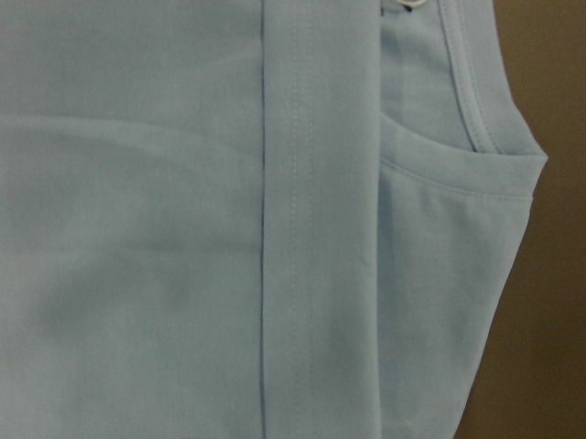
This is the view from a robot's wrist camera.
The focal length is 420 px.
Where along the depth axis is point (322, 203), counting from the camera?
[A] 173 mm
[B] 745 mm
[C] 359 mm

A

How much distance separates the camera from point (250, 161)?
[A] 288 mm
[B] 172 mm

B

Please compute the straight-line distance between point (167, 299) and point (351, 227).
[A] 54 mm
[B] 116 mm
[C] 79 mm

C

